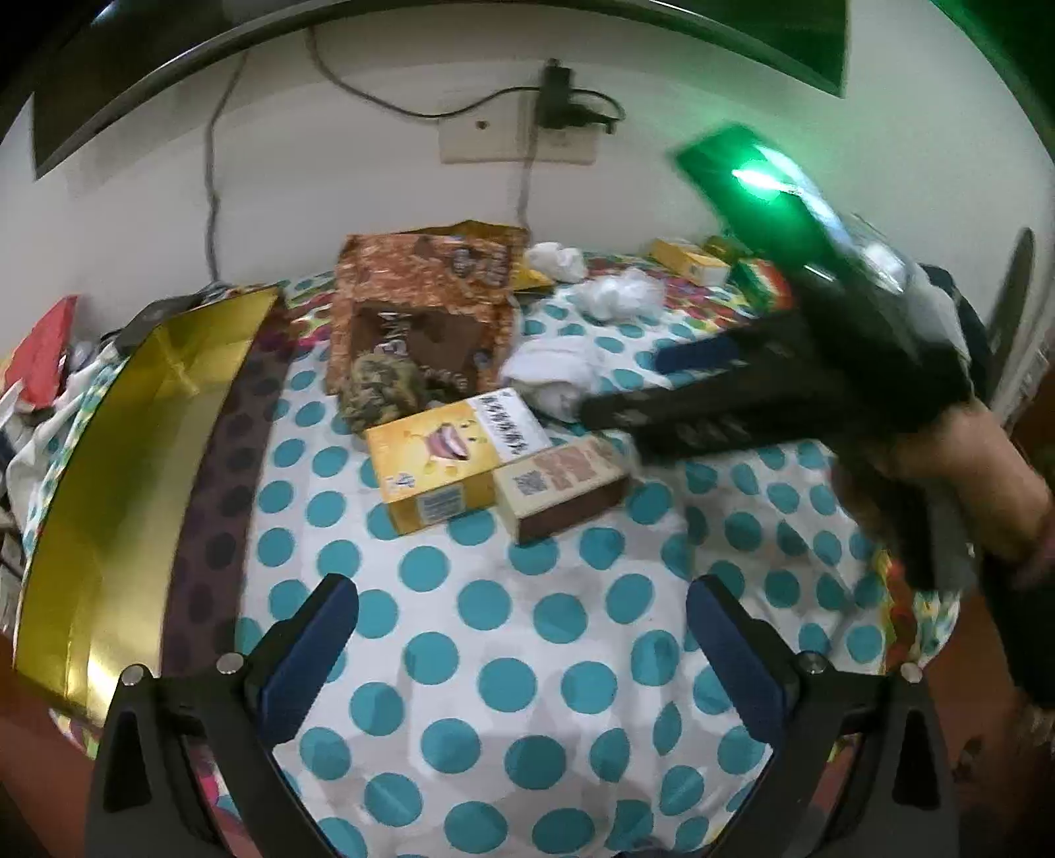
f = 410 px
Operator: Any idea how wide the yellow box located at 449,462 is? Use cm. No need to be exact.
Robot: About 6 cm.
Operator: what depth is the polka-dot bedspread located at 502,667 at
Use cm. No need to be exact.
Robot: Somewhere near 15 cm.
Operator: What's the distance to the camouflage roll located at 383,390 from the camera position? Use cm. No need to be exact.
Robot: Roughly 20 cm.
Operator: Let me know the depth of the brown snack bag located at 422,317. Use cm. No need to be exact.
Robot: 24 cm, roughly.
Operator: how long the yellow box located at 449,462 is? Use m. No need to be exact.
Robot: It comes to about 0.08 m.
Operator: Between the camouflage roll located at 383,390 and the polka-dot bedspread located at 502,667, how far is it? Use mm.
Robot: Straight line: 148 mm.
